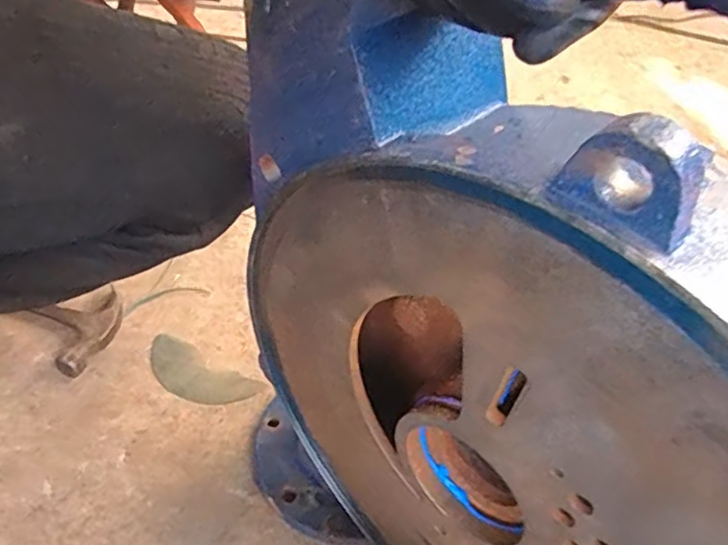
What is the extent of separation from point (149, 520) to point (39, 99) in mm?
404

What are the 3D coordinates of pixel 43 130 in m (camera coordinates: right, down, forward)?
(-0.218, -0.097, 0.402)

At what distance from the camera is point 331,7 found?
0.281 meters

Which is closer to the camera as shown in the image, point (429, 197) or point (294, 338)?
point (429, 197)

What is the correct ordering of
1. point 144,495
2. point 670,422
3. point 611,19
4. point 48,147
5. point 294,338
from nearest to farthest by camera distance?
point 670,422 < point 48,147 < point 294,338 < point 144,495 < point 611,19

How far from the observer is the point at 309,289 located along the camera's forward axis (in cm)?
41.2

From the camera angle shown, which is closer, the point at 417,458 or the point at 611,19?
the point at 417,458

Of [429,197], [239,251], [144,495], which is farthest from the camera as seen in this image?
[239,251]

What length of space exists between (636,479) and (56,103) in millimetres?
414

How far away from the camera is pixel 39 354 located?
0.697 meters

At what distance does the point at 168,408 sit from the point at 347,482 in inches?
9.71

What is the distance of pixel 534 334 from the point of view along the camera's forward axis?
28.6 cm

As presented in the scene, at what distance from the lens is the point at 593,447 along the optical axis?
297 millimetres

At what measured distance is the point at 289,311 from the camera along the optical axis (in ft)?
1.465

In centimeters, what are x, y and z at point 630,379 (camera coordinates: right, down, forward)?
(11.1, 4.4, 26.2)

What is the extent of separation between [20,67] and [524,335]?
1.218 ft

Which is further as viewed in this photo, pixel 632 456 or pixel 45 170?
pixel 45 170

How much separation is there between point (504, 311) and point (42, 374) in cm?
59.3

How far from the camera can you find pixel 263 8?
0.314 m

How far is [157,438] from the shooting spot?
644 mm

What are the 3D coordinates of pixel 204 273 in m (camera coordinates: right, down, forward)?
(-0.215, 0.002, 0.811)

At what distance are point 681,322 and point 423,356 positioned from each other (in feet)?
1.071

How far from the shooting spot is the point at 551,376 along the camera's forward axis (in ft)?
0.960
